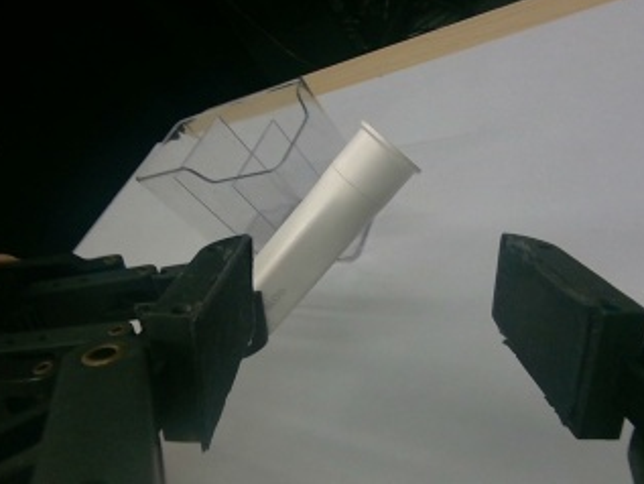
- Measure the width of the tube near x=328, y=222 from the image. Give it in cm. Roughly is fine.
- 2 cm
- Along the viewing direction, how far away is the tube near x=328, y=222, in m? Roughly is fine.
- 0.15 m
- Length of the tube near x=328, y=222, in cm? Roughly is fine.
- 7 cm
